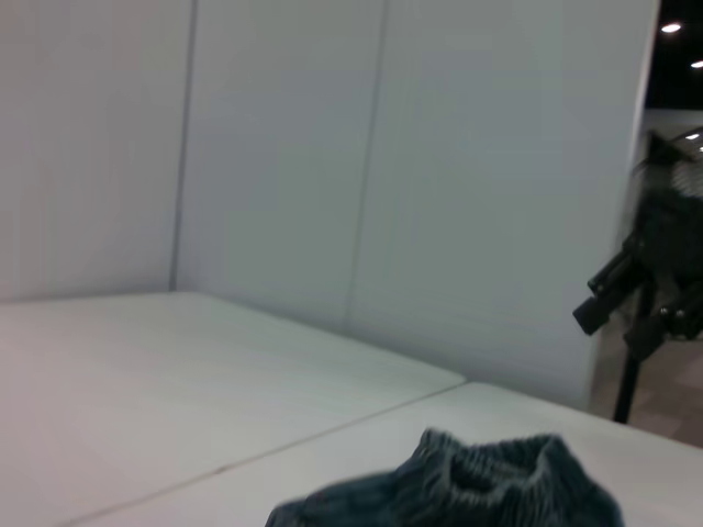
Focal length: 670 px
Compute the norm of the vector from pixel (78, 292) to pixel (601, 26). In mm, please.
867
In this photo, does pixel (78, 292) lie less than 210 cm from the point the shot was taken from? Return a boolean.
True
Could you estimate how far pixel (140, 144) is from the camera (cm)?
111.7
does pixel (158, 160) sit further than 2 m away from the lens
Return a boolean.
False
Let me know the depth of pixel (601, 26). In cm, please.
87.6
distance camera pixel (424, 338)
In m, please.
1.035
